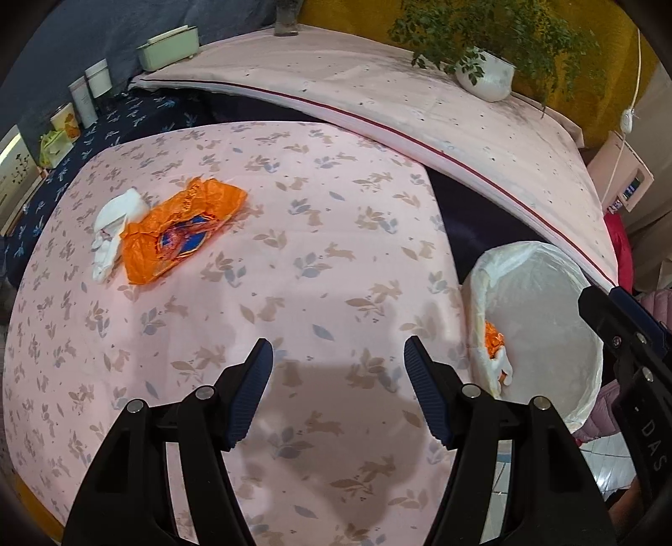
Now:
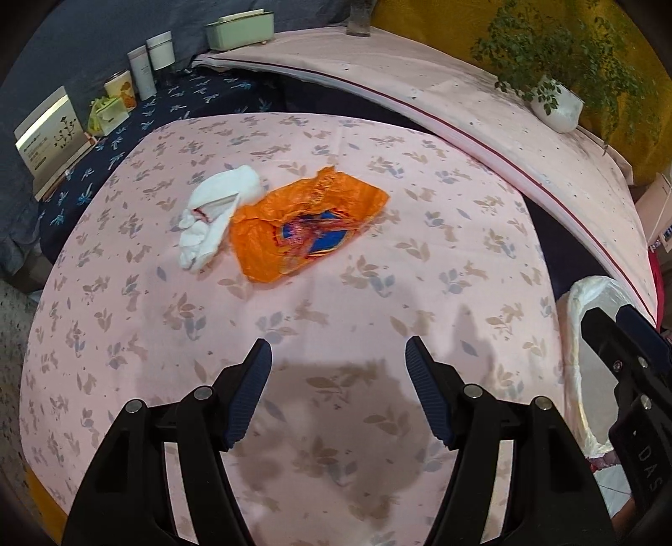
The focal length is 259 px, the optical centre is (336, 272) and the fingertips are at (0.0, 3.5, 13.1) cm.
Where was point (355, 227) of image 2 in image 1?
[214, 227]
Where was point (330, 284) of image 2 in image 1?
[191, 280]
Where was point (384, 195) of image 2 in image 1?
[242, 192]
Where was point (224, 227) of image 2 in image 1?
[118, 243]
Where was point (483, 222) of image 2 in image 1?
[360, 201]
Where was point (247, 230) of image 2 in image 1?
[131, 244]
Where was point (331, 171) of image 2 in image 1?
[198, 181]
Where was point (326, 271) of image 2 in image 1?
[190, 269]
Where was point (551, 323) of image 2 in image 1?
[445, 300]
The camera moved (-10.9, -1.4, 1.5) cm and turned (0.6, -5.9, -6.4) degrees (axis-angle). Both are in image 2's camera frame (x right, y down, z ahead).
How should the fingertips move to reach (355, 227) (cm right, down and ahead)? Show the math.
Same point in image 1: (214, 227)
Lens distortion: too large to triangulate
Depth ≈ 23.5 cm
Right of the camera = (x - centre x) * depth / focal length = (355 - 336) * 23.5 / 259 = 1.7 cm
Down from the camera = (y - centre y) * depth / focal length = (227 - 272) * 23.5 / 259 = -4.1 cm
From the fingertips = (right, down, depth) - fingertips = (1.7, -4.1, 23.5) - (0.0, 3.5, 13.1) = (1.7, -7.6, 10.4) cm
If I closed now, would that point be between the fingertips? no
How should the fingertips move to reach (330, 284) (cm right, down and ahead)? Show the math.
Same point in image 1: (191, 280)
Lens distortion: too large to triangulate
Depth ≈ 21.8 cm
Right of the camera = (x - centre x) * depth / focal length = (330 - 336) * 21.8 / 259 = -0.5 cm
Down from the camera = (y - centre y) * depth / focal length = (284 - 272) * 21.8 / 259 = 1.0 cm
From the fingertips = (right, down, depth) - fingertips = (-0.5, 1.0, 21.8) - (0.0, 3.5, 13.1) = (-0.5, -2.5, 8.7) cm
If I closed now, would that point be between the fingertips? no
